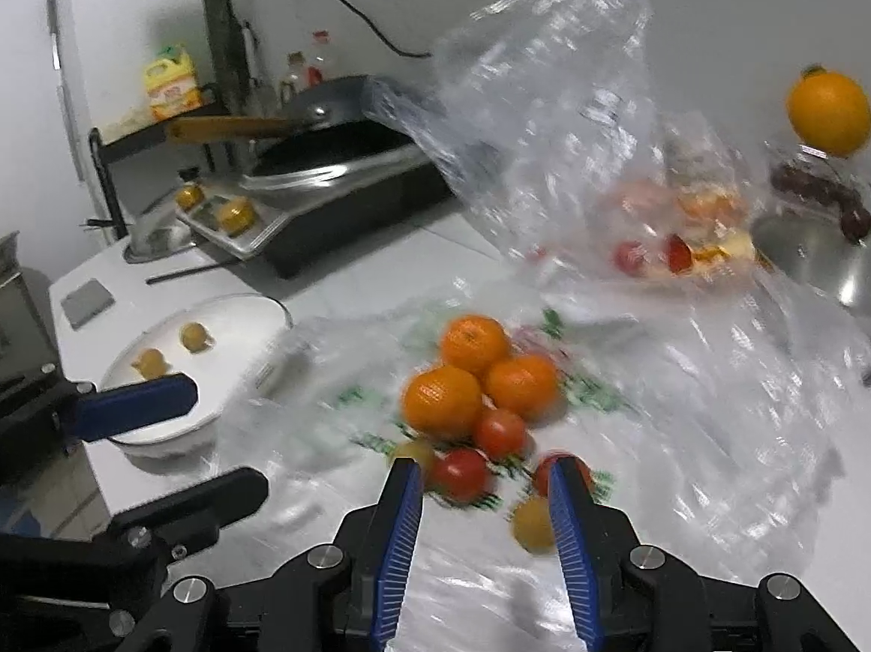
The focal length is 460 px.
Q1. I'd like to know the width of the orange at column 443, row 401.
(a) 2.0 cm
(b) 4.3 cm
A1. (b) 4.3 cm

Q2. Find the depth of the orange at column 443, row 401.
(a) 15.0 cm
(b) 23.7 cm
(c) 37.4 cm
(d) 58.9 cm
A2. (b) 23.7 cm

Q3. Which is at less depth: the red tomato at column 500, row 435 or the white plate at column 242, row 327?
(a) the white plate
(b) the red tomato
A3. (b) the red tomato

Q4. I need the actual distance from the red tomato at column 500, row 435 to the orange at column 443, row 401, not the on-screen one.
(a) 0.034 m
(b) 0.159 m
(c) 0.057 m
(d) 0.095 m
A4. (a) 0.034 m

